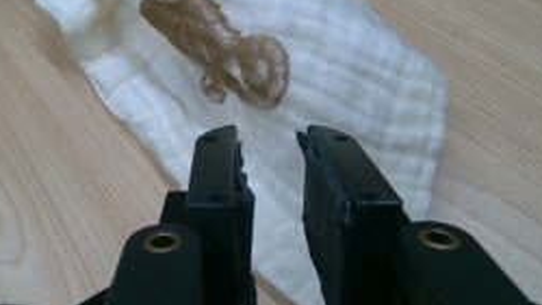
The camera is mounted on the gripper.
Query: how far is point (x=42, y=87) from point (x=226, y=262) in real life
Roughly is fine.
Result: 15 cm
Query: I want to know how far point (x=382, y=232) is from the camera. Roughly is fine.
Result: 7 cm
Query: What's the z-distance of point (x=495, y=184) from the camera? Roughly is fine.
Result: 16 cm
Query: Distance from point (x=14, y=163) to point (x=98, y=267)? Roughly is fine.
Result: 6 cm
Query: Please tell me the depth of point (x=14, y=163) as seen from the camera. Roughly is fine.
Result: 17 cm
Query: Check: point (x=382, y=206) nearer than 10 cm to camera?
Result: Yes
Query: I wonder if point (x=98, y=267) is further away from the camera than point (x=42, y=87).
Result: No
